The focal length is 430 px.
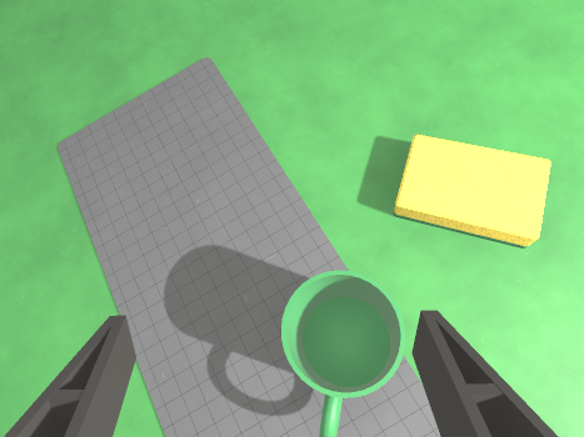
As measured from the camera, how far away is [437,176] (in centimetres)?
37.6

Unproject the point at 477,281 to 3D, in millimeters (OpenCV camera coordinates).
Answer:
(153, 51, 374)

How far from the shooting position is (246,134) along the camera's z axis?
17.64 inches

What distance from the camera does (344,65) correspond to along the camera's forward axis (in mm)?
462

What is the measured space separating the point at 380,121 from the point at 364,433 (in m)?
0.28

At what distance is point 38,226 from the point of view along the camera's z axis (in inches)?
17.78

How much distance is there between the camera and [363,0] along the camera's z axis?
486mm

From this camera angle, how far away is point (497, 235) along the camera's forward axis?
0.37 meters

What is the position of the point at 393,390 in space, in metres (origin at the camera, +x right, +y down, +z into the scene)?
(0.079, 0.134, 0.354)

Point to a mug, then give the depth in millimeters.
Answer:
[342,340], 367 millimeters

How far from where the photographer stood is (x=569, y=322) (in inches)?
14.01

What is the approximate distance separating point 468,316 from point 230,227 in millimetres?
220

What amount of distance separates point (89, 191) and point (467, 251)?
378 millimetres

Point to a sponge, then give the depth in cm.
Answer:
(474, 190), 36.8 cm

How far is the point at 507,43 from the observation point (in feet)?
1.45
